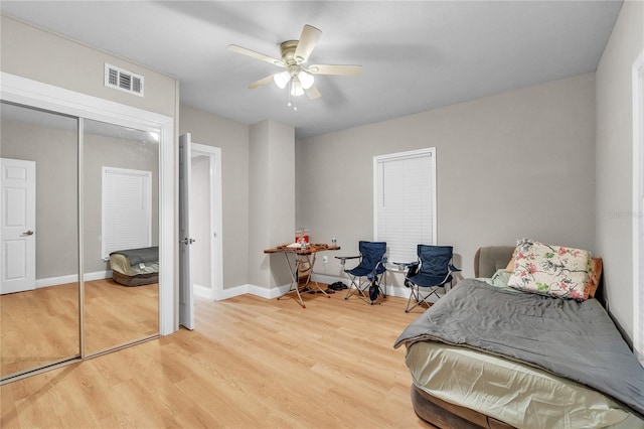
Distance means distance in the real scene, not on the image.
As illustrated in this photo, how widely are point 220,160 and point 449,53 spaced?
3.22 metres

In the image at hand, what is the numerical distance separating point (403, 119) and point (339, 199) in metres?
1.68

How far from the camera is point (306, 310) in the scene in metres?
3.86

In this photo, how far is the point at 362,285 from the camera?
4793 millimetres

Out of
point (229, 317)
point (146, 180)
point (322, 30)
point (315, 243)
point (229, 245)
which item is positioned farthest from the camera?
point (315, 243)

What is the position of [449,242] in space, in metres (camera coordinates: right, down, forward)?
(1.76, 0.38, 3.99)

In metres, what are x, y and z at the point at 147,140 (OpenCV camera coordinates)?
(-1.79, -0.76, 2.96)

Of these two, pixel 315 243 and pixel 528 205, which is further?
pixel 315 243

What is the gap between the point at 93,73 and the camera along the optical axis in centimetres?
259

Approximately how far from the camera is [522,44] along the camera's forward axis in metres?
2.53

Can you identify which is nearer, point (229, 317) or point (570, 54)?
point (570, 54)

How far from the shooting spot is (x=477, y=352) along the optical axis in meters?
1.64

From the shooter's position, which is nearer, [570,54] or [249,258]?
[570,54]

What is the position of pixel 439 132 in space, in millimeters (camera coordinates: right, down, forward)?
(1650, -1154, 4062)

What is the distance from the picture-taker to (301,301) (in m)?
4.05

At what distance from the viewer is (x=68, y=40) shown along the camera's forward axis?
2.45m

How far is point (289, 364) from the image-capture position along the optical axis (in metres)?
2.48

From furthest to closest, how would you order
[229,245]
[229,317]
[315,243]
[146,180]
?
[315,243]
[229,245]
[229,317]
[146,180]

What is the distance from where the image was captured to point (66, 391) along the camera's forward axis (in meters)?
2.09

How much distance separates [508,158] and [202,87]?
3761 mm

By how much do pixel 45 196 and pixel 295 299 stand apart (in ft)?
10.1

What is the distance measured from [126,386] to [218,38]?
2.84 m

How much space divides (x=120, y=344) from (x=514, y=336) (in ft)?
10.9
